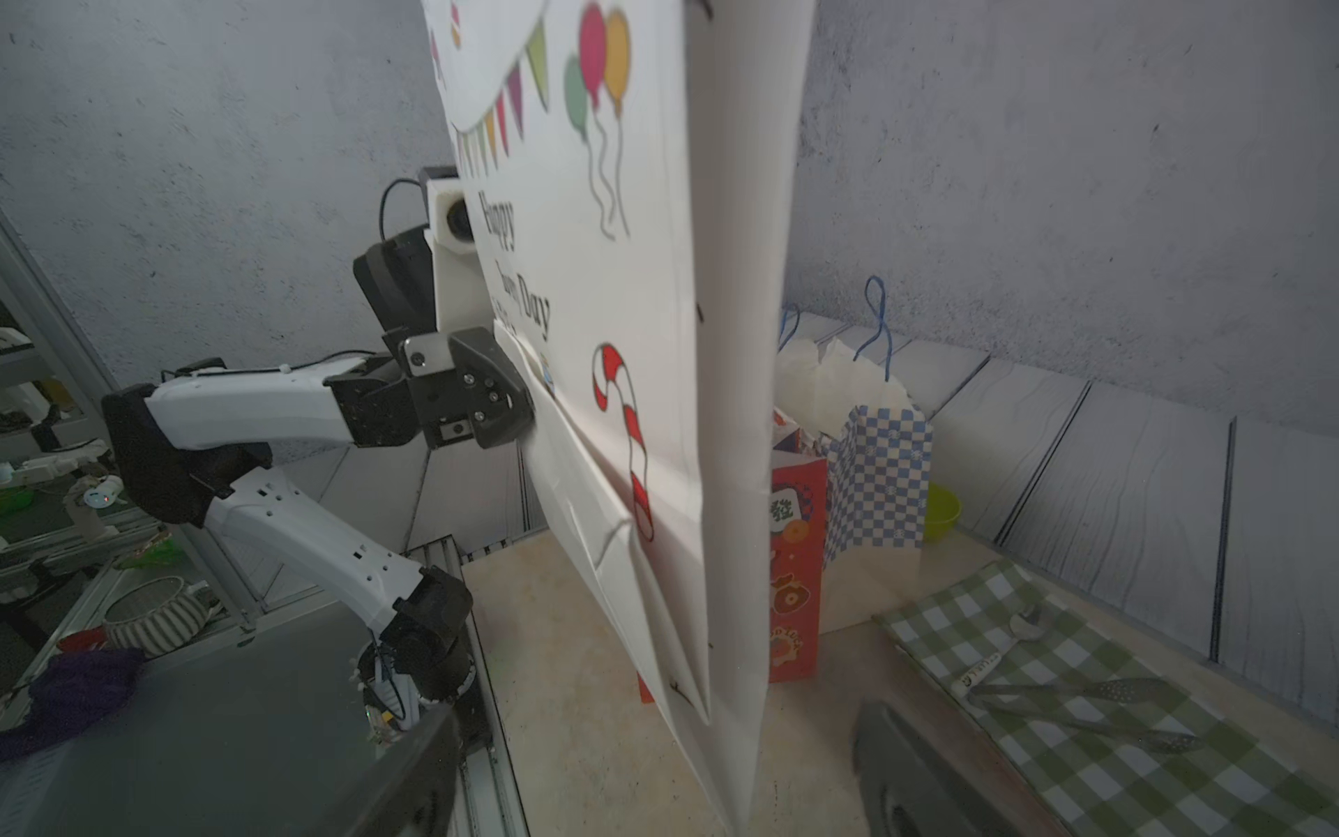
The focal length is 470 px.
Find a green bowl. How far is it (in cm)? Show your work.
Pixel: (941, 503)
Endpoints: (940, 539), (946, 488)
Apparent size = √((946 - 940)² + (539 - 488)²) = 51 px
Physical size ≈ 7.6 cm
Depth = focal length · physical size / apparent size = 470 · 7.6 / 51 = 70.0 cm
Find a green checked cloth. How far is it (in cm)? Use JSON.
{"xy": [1155, 794], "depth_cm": 39.8}
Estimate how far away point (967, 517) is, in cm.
71.5
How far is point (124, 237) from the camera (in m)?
0.497
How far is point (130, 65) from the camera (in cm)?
45.8
